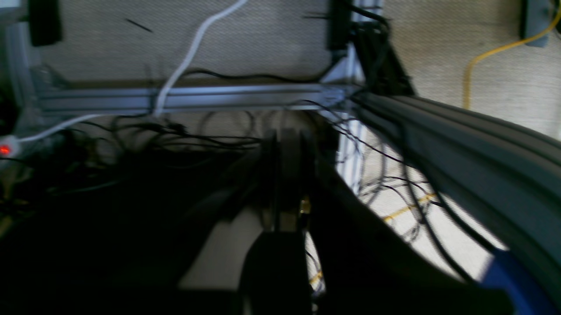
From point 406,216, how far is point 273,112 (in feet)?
1.681

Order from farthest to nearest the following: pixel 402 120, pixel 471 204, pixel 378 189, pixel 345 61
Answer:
pixel 378 189, pixel 345 61, pixel 402 120, pixel 471 204

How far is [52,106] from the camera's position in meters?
0.579

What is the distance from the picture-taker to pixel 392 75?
371 millimetres

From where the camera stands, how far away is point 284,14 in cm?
52.9

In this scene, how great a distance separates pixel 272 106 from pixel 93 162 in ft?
1.789

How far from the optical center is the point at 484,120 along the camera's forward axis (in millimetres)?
211

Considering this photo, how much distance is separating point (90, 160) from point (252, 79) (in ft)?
1.705

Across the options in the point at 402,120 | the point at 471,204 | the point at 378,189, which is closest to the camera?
the point at 471,204

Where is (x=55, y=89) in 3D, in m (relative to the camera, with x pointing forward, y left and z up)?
(0.573, 0.564, 0.172)

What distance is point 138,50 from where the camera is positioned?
22.31 inches

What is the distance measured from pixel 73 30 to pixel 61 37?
0.126ft

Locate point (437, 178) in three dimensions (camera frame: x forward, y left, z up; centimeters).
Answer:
(21.3, -13.7, -1.6)

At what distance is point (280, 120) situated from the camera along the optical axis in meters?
0.627

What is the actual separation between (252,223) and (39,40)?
0.774 metres

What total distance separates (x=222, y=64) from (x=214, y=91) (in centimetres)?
6.8

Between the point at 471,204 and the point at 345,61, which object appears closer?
the point at 471,204

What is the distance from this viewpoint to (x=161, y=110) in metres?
0.584

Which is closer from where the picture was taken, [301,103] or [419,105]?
[419,105]

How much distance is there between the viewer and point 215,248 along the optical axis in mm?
66

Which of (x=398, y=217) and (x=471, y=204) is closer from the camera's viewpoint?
(x=471, y=204)

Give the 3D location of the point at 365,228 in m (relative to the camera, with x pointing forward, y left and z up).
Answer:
(0.065, -0.022, -0.019)

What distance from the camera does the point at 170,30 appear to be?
0.549 meters
